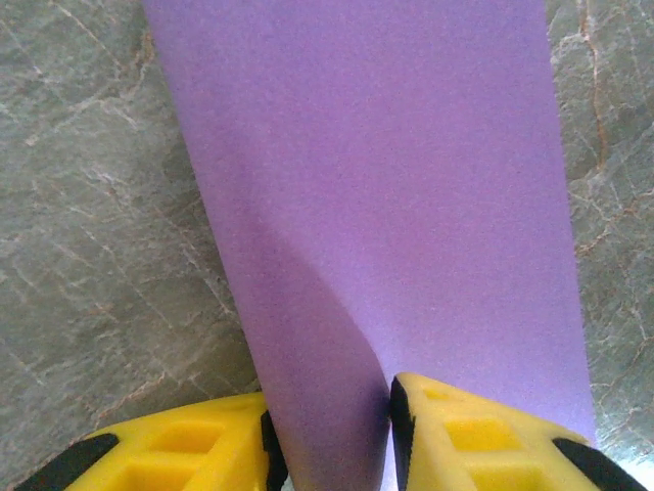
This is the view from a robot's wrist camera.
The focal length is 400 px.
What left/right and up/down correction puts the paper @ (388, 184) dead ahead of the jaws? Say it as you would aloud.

One centimetre right and five centimetres up

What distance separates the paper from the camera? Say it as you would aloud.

Nine centimetres

